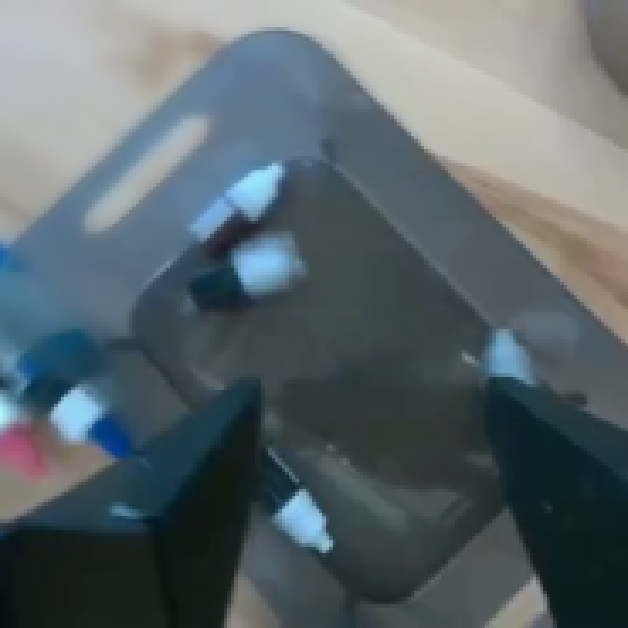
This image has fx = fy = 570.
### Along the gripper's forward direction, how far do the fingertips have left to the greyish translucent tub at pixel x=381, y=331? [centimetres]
13.3 centimetres

